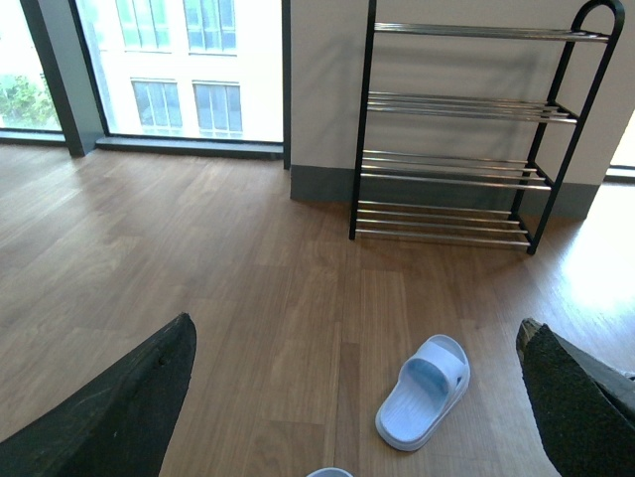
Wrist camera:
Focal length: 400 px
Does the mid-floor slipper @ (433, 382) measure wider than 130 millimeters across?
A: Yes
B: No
B: No
